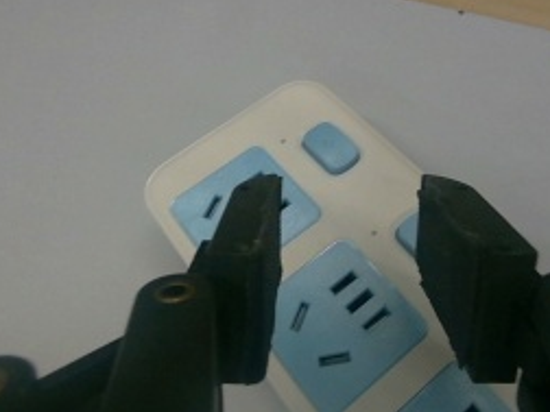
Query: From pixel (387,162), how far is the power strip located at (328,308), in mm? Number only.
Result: 48
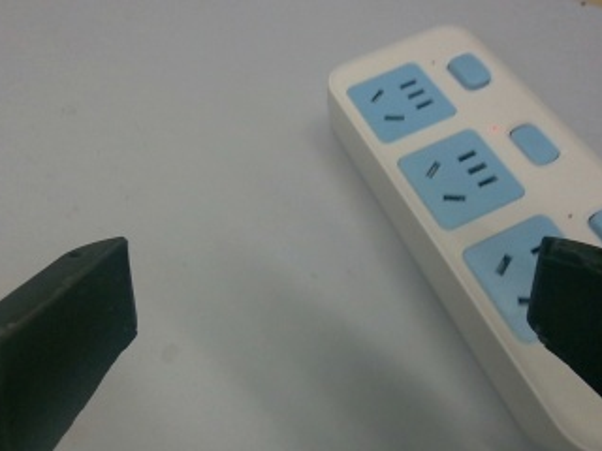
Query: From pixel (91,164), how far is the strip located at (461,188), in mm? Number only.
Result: 180
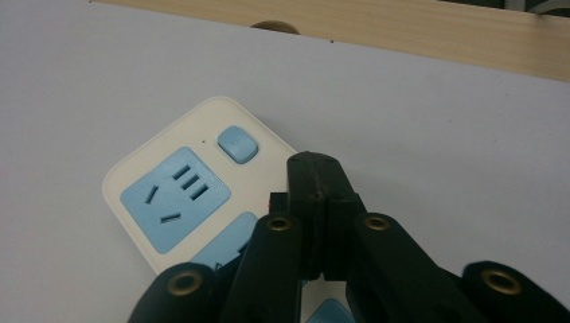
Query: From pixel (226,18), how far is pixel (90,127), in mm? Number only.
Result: 126
